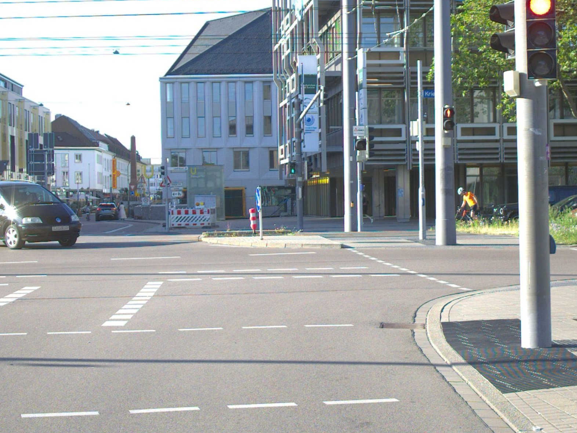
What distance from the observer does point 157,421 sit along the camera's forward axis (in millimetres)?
8317

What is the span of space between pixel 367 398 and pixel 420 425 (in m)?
0.98

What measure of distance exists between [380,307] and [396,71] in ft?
167

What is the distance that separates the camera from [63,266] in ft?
80.3

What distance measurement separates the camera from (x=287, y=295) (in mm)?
18025

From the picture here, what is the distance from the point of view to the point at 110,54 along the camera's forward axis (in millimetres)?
37242

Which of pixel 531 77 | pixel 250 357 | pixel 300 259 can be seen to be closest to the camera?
pixel 250 357

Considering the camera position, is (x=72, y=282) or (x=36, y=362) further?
(x=72, y=282)

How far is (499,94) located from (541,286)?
4921 cm

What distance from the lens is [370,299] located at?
17415mm

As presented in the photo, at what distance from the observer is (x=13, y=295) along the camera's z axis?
18.4 m

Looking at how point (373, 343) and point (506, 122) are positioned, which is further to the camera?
point (506, 122)

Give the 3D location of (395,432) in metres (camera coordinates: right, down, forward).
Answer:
(0.67, 1.35, 7.93)

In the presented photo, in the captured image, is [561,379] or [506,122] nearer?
[561,379]

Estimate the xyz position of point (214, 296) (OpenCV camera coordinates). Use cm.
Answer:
(-107, 114, 1813)

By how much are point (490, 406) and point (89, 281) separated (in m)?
12.8

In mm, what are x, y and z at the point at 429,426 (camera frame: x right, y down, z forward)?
(921, 1359, 8204)

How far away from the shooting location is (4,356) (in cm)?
1148

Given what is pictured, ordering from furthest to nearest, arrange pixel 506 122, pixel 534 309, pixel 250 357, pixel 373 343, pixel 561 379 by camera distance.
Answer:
pixel 506 122 → pixel 534 309 → pixel 373 343 → pixel 250 357 → pixel 561 379

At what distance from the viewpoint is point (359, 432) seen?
316 inches

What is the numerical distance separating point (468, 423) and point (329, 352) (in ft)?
12.1

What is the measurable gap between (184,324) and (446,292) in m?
5.61

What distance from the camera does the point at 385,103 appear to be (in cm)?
7258
